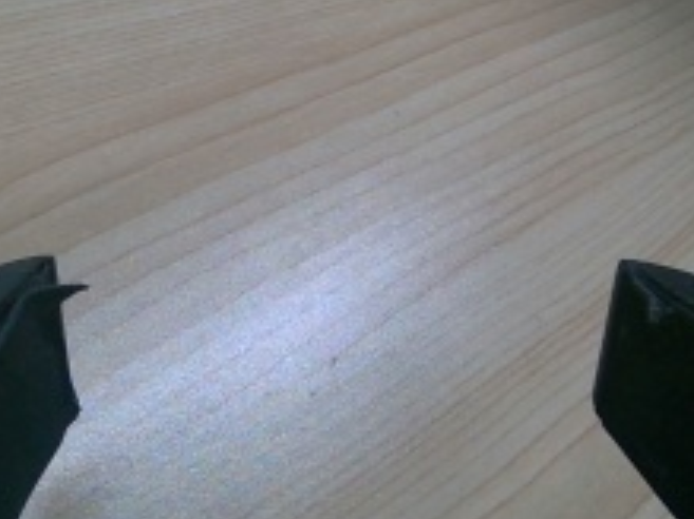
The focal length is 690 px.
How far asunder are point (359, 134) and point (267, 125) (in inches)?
1.03

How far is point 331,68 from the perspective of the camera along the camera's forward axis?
0.207 metres

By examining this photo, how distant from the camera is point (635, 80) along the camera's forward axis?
0.824 ft

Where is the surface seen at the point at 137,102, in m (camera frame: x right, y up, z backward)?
(-0.055, 0.041, -0.178)

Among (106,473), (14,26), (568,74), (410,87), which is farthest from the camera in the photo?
(568,74)

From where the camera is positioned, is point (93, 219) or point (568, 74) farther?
point (568, 74)

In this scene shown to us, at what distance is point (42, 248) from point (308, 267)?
60 mm

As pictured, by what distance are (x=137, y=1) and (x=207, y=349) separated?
11.2 cm

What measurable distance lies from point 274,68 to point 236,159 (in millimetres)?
38

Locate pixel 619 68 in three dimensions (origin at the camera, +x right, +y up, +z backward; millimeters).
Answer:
(94, 66, -253)

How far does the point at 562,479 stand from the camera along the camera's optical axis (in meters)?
0.153

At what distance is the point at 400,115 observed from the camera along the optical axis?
8.05 inches

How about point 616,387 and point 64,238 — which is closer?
point 616,387

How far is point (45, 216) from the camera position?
0.150 metres

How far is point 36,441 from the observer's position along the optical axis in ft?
0.291

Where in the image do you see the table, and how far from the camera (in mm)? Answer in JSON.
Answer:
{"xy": [334, 131], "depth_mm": 193}

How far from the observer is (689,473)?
3.45 inches

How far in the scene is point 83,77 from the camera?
0.177 metres
